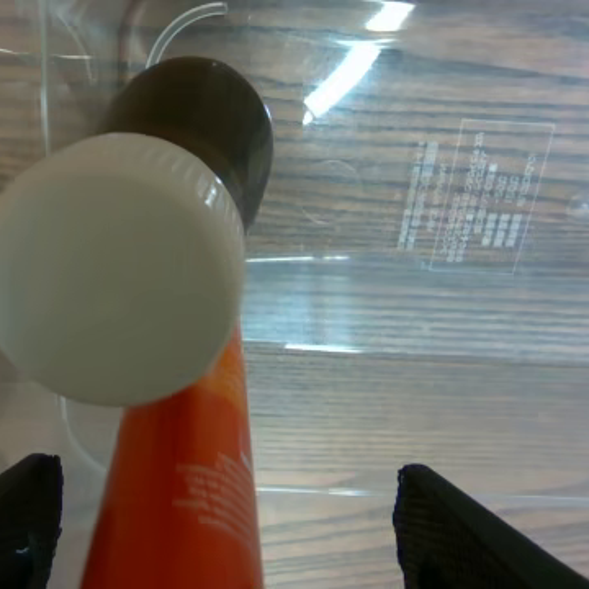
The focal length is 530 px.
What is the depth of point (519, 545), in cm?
6.5
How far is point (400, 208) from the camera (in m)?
0.170
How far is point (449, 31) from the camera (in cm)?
15.1
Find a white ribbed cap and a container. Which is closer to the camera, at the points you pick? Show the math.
White ribbed cap: pixel (110, 269), depth ≈ 5.5 cm
Container: pixel (494, 308), depth ≈ 18.4 cm
Depths: 5.5 < 18.4
Closer: white ribbed cap
